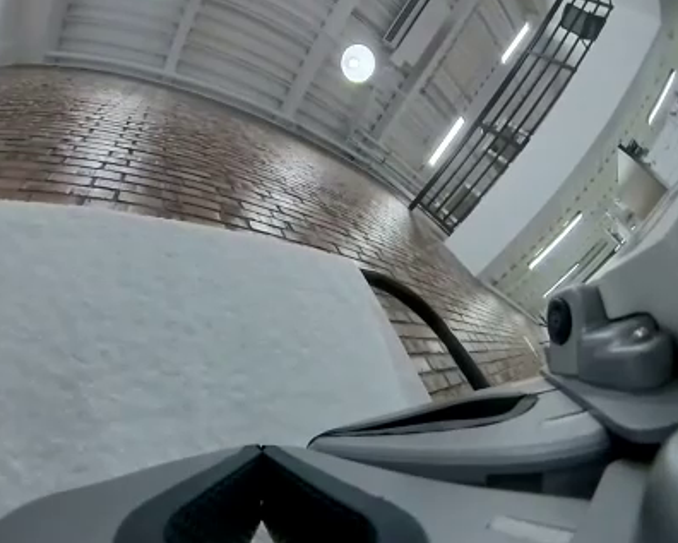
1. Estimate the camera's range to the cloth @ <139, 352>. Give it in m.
0.106 m.
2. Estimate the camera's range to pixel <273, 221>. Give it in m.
0.856 m.
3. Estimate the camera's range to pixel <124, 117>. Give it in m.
0.957 m.
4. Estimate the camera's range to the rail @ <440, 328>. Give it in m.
0.414 m.
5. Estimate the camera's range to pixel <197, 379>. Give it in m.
0.118 m.
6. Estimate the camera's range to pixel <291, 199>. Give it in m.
1.166 m.
